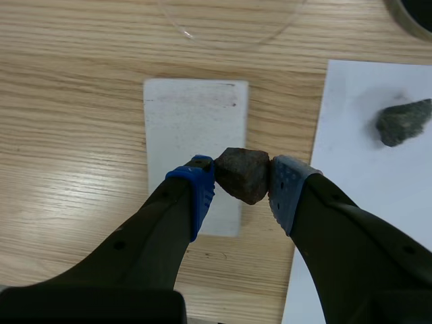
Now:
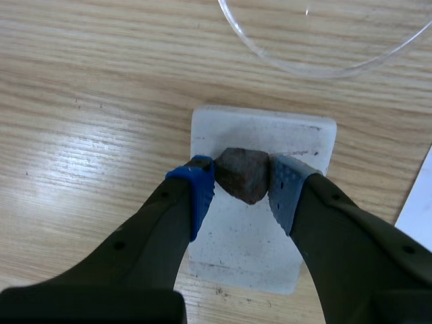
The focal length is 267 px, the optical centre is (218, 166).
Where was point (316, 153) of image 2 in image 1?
[234, 104]
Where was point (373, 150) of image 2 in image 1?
[282, 104]
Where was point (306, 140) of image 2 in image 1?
[226, 95]
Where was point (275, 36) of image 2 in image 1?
[199, 24]
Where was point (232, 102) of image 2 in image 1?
[175, 75]
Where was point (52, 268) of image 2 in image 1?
[38, 239]
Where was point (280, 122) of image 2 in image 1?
[206, 83]
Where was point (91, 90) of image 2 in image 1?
[70, 74]
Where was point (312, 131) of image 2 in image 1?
[229, 88]
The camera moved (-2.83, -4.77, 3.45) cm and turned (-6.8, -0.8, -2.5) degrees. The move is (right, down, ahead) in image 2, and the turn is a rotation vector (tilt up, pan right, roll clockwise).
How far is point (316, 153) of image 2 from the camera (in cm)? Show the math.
In image 1: (234, 104)
Lens distortion: small
Corrected for the turn = (234, 104) rotated by (6.8, 0.8, 2.5) degrees = (242, 70)
Parallax in y = 70 - 153 = -83 px
Pixels from centre = 70 - 166 = -96 px
Depth = (focal length * move down - pixels from centre * move ahead) / parallax = (267 * (-4.77) - (-96) * 3.45) / (-83) = (-1273.59 - (-331.2)) / (-83) = -942.39 / (-83) = 11.4 cm
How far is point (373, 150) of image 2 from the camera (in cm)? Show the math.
In image 1: (282, 104)
Lens distortion: small
Corrected for the turn = (282, 104) rotated by (6.8, 0.8, 2.5) degrees = (292, 72)
Parallax in x = 292 - 373 = -81 px
Pixels from centre = 292 - 218 = 74 px
Depth = (focal length * move right - pixels from centre * move ahead) / parallax = (267 * (-2.83) - 74 * 3.45) / (-81) = (-755.61 - 255.3) / (-81) = -1010.91 / (-81) = 12.5 cm
